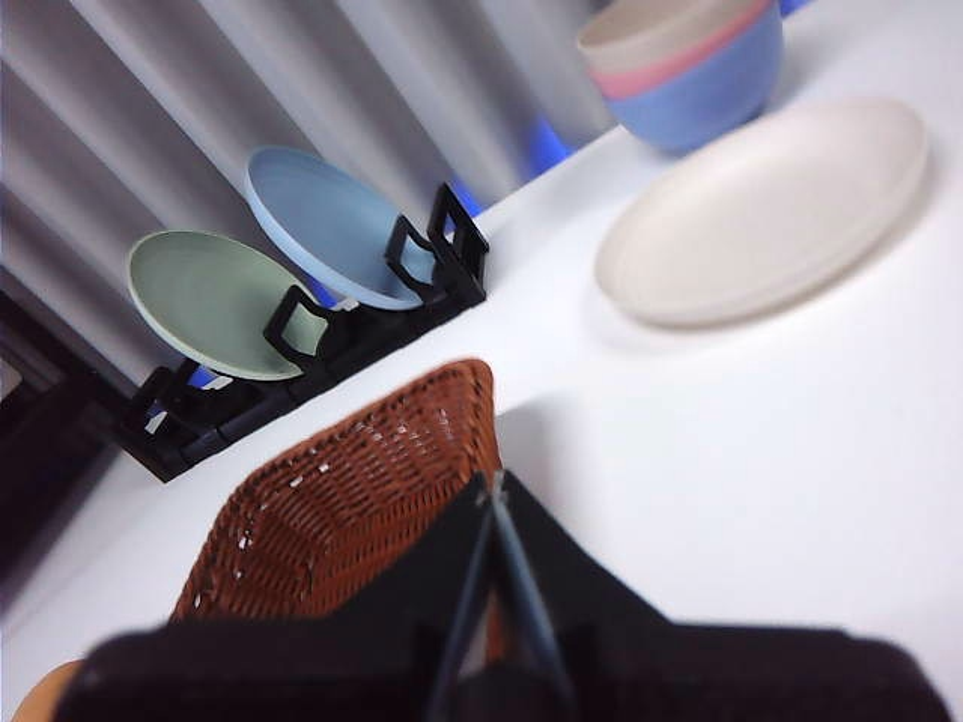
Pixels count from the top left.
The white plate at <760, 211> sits 37.4 centimeters from the gripper's fingertips.
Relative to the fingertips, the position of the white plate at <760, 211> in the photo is higher.
